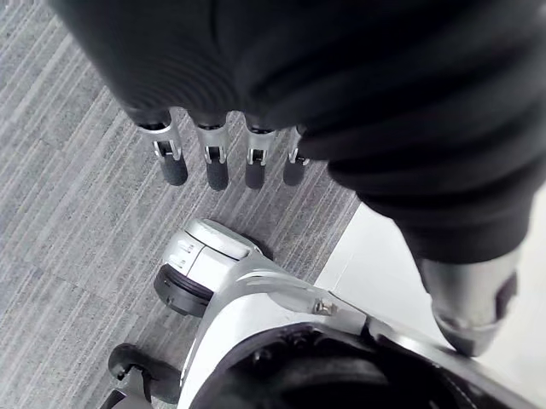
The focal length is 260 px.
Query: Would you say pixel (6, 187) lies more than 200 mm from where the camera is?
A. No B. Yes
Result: B
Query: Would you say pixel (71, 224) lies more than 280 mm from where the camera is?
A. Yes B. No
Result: A
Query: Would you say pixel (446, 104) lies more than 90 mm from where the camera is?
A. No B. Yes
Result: A
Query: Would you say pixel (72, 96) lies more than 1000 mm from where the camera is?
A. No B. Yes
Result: A
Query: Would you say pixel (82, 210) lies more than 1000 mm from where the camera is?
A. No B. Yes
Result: A
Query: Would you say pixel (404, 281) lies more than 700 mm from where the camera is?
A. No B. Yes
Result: A
